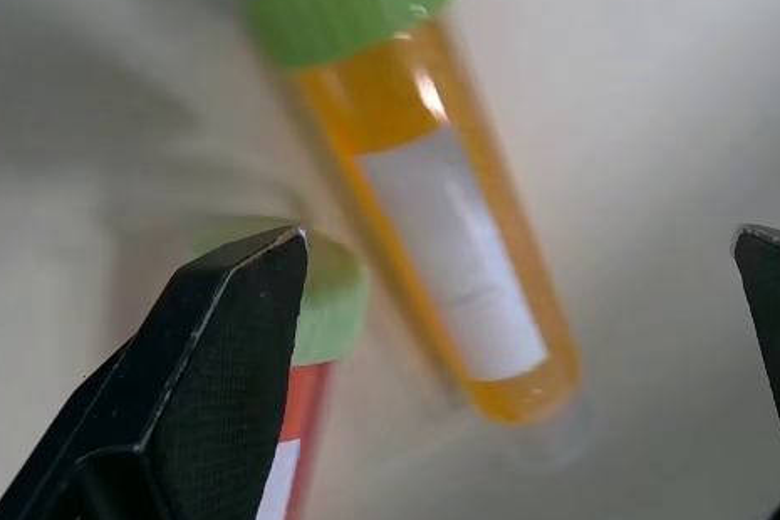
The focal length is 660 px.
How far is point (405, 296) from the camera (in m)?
0.151
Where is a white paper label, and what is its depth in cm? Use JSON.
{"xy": [425, 188], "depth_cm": 11.9}
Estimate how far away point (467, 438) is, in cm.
17.1
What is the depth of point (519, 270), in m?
0.132
